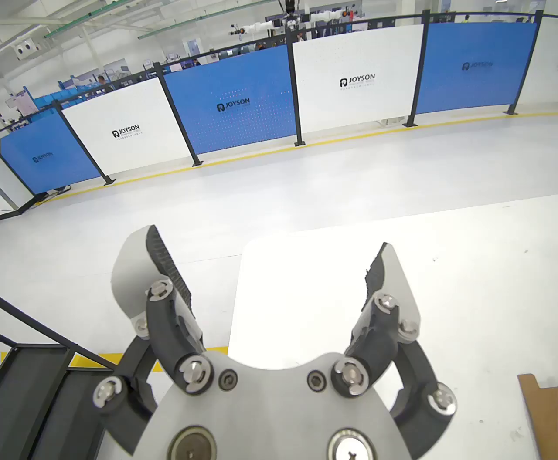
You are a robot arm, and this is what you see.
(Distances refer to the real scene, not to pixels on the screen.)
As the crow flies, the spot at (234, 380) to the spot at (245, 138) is 2.84 metres.
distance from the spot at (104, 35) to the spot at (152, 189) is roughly 3.75 metres
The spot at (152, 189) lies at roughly 2.42 metres from the camera.
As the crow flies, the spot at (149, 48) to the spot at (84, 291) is 4.55 metres.
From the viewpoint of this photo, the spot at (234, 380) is 0.06 metres away.
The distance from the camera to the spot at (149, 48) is 3.61 metres.
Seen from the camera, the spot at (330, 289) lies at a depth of 0.38 metres.
